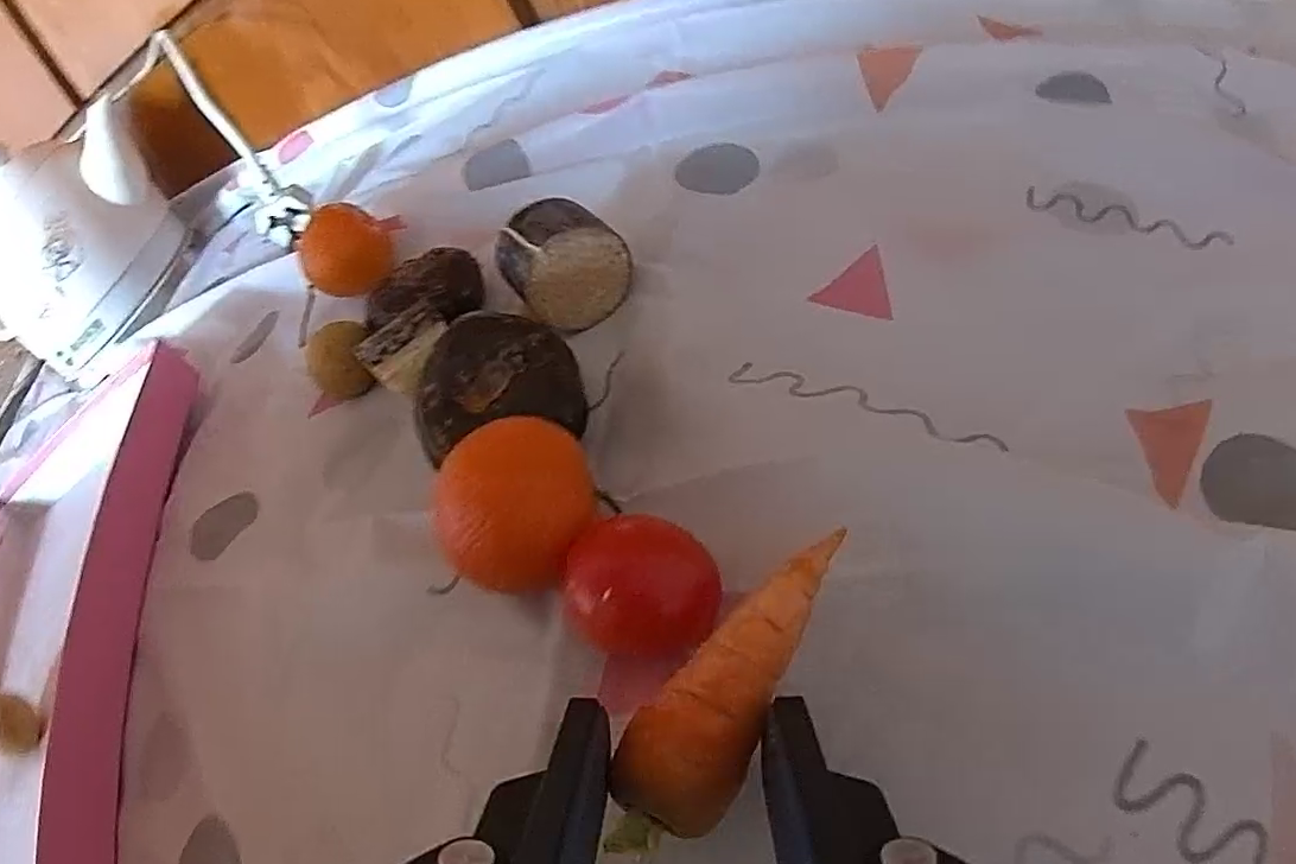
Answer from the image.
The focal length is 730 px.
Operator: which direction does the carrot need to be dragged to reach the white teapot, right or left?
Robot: Left.
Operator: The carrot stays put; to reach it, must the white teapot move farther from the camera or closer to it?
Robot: Closer.
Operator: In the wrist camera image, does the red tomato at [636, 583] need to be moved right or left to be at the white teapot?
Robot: Left.
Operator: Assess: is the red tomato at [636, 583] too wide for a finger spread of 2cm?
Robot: Yes.
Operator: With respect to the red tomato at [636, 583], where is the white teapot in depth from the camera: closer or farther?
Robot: Farther.
